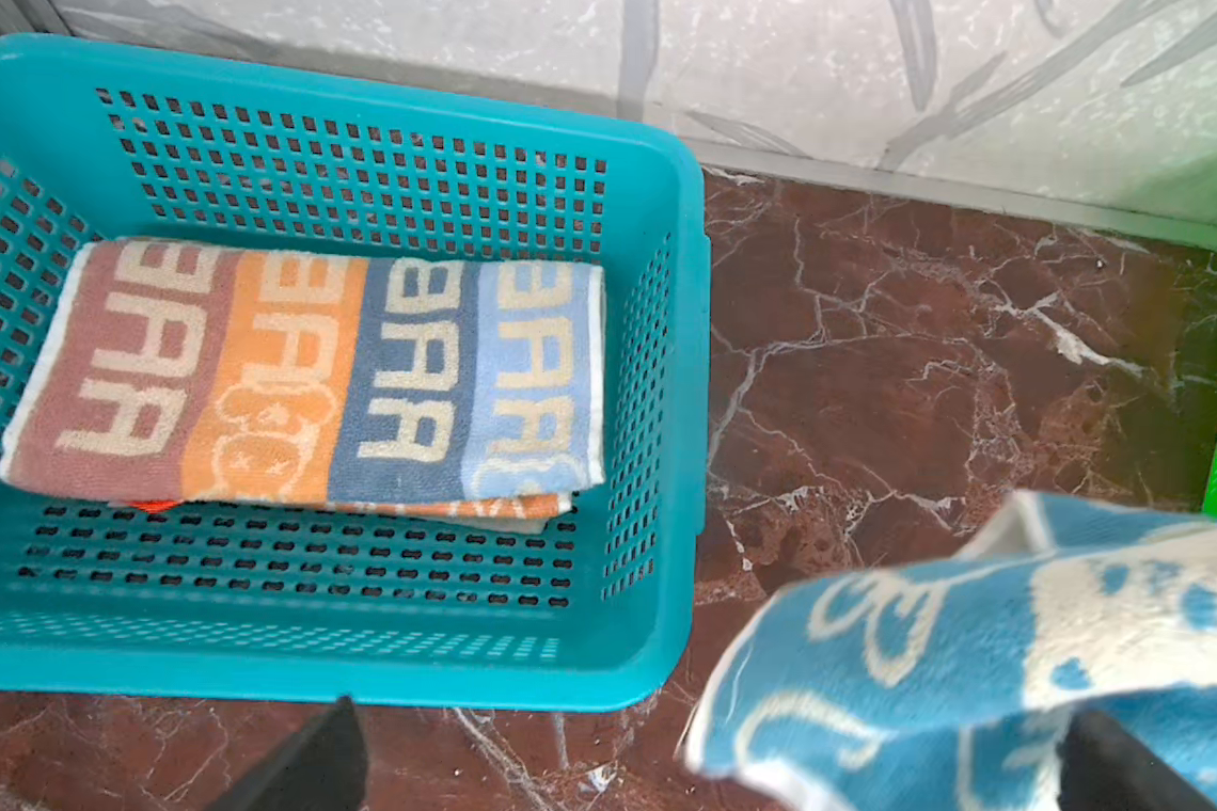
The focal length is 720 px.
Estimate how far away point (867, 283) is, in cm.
49.6
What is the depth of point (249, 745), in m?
0.324
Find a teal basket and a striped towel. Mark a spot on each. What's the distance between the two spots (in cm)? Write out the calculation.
Teal basket: at (661, 418), depth ≈ 33.3 cm
Striped towel: at (306, 372), depth ≈ 36.4 cm
Gap across the image ≈ 18.2 cm
Depth gap = 36.4 - 33.3 = 3.1 cm
Distance = √(gap across the image² + depth gap²) = √(18.2² + 3.1²) = 18.5 cm
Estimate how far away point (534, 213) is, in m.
0.412
